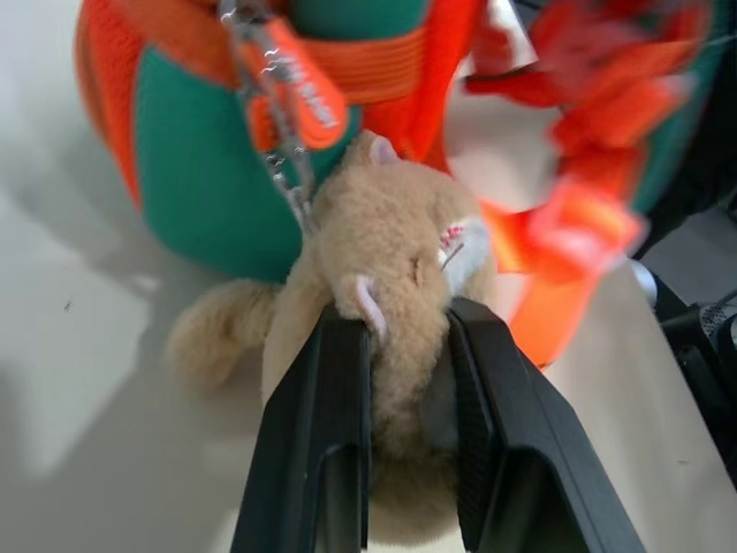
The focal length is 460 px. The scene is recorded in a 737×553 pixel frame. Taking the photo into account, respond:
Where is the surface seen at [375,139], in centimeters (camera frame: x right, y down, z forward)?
(0.2, -3.4, 11.0)

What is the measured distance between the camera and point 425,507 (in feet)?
0.249

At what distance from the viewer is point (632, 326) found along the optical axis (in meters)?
0.274

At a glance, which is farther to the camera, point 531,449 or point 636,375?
point 636,375

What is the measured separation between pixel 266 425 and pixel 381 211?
48 mm

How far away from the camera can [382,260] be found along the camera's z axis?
86mm

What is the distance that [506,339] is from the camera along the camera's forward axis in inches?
2.97

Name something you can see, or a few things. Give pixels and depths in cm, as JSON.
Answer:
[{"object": "tan plush toy", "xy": [385, 264], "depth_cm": 8.6}]

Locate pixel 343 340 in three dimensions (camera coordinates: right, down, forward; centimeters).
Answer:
(-0.4, 1.0, 7.4)

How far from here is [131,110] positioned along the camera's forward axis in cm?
11.1

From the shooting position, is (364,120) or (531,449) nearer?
(531,449)

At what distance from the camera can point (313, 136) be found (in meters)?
0.091

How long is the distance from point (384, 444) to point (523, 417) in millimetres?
24

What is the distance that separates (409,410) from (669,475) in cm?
21.3

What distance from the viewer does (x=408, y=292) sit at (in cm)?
8.3

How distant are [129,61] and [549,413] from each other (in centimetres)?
11.3

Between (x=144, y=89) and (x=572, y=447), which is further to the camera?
(x=144, y=89)

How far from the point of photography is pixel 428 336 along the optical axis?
80 mm
